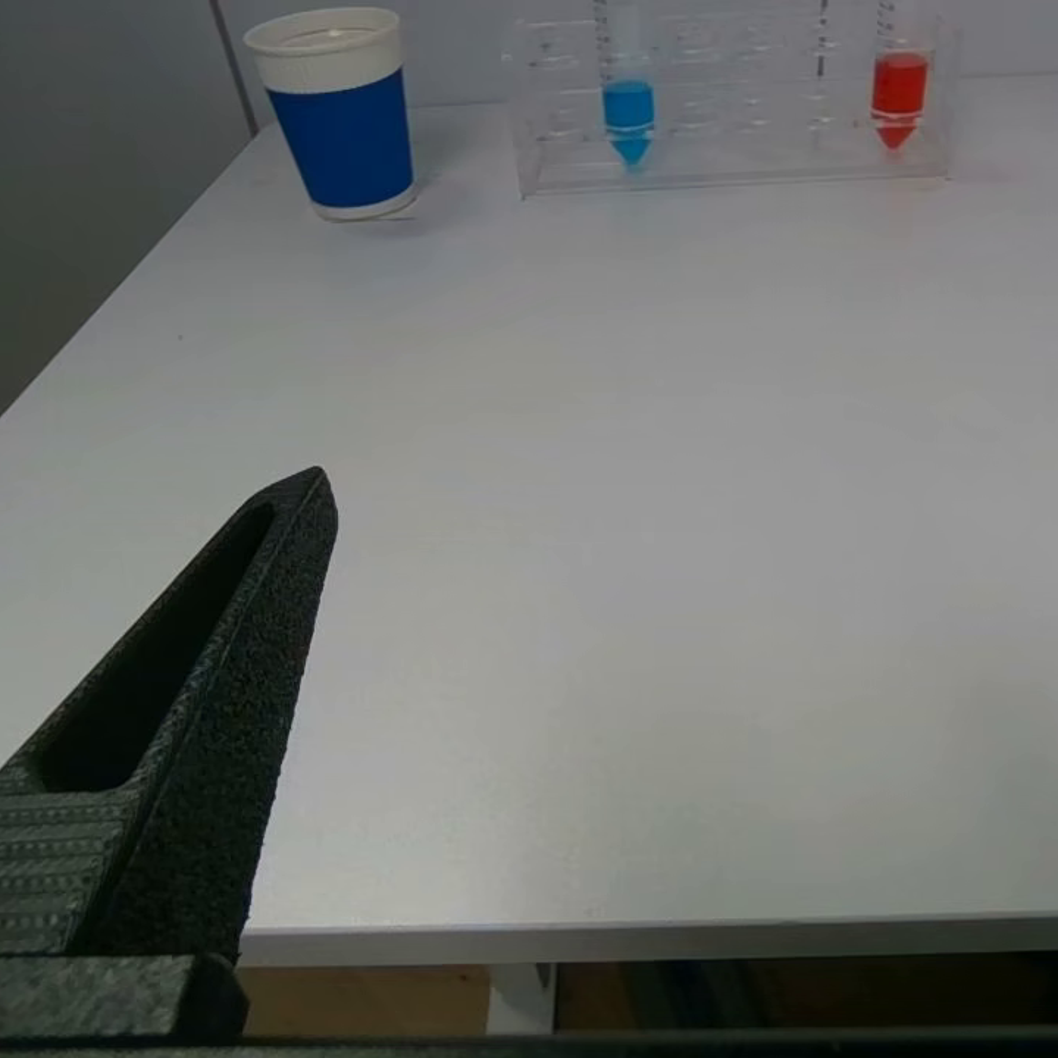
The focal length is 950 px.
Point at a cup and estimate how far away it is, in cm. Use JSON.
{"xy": [331, 63], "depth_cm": 46.8}
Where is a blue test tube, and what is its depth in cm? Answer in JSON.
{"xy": [631, 78], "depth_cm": 56.2}
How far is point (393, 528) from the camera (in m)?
0.334
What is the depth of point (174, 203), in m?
0.779
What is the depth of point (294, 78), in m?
0.474
